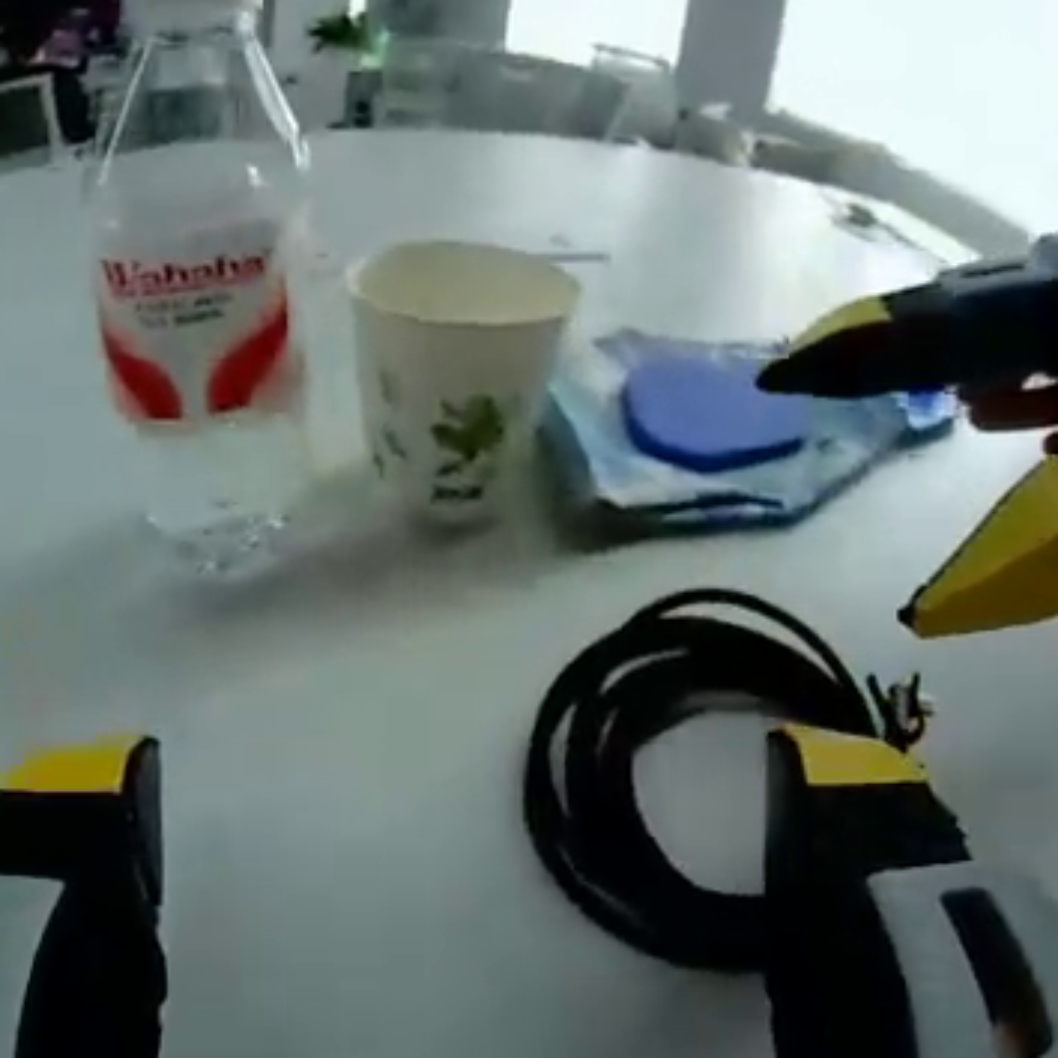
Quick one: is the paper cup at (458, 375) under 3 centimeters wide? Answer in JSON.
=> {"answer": false}
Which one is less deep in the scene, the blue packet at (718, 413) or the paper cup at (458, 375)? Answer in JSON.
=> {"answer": "paper cup"}
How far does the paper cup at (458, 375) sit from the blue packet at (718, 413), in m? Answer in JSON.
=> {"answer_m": 0.157}
